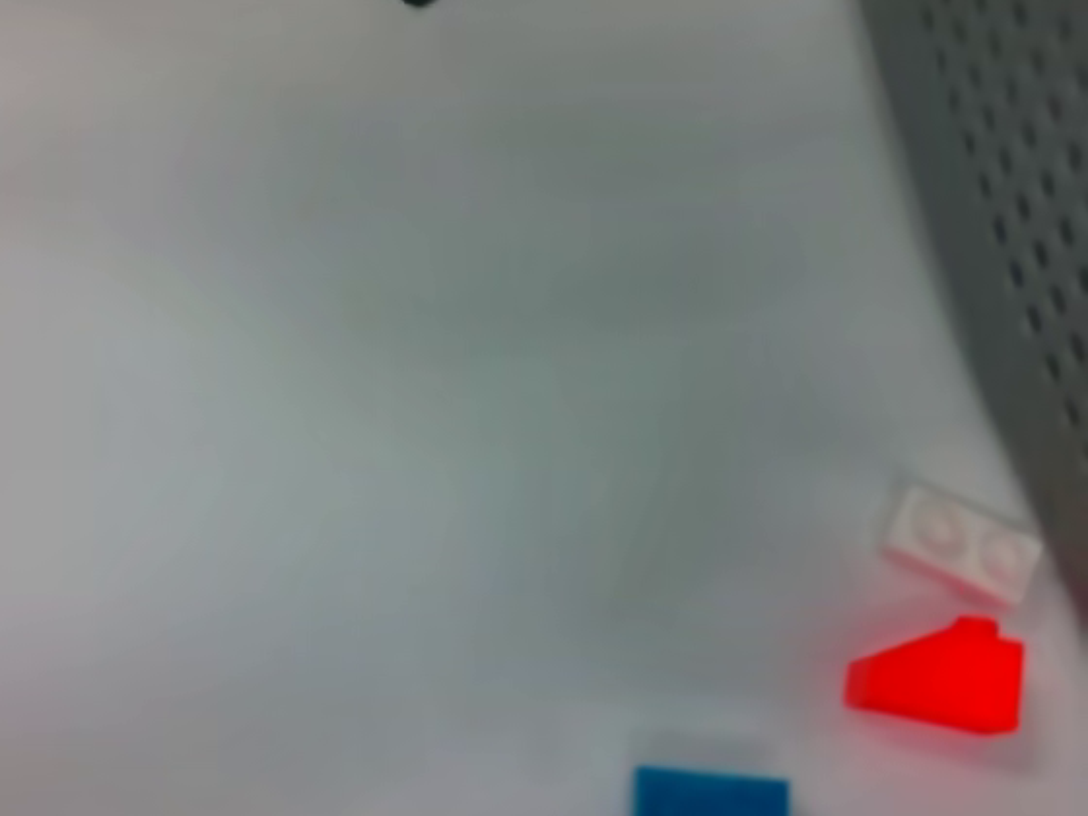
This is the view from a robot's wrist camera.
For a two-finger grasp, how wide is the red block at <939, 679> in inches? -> 0.8
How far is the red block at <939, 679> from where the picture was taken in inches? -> 10.2
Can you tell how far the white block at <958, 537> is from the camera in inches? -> 10.9
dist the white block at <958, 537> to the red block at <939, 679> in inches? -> 1.4
